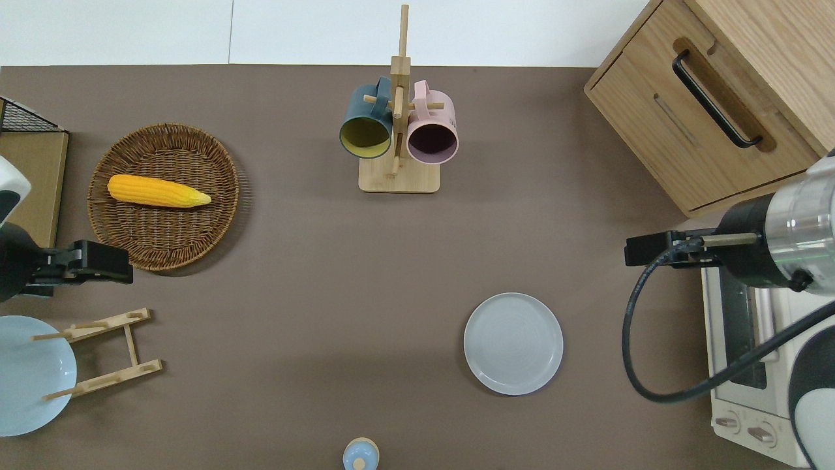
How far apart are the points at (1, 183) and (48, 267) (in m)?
0.105
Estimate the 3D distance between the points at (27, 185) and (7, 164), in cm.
1.9
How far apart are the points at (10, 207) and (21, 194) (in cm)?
1.1
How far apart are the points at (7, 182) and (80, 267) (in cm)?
10.3
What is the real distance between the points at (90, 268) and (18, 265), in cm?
5.0
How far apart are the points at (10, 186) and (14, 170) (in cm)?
1.6
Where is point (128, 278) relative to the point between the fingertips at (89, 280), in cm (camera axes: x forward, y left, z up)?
-0.9, -4.9, 0.3
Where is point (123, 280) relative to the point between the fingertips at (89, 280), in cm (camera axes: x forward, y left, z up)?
-1.5, -4.8, 0.2
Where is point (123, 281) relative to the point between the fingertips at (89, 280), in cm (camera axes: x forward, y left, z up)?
-1.5, -4.8, 0.1
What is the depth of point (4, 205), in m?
0.333
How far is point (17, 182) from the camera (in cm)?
33.2
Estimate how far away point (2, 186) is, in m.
0.325
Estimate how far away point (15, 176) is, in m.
0.332
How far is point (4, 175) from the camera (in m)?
0.327
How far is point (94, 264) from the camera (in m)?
0.415
